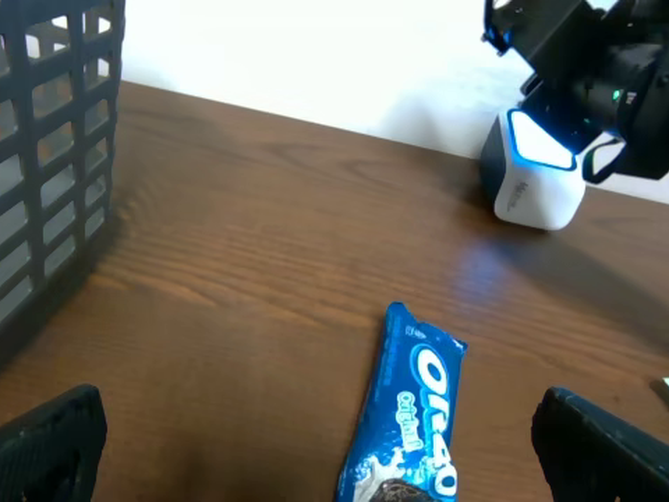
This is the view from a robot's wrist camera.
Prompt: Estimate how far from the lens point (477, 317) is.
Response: Depth: 36.2 centimeters.

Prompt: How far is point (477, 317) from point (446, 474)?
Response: It's about 16.1 centimeters.

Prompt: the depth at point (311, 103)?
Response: About 57.8 centimeters from the camera.

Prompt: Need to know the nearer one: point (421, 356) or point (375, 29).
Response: Point (421, 356), by the look of it.

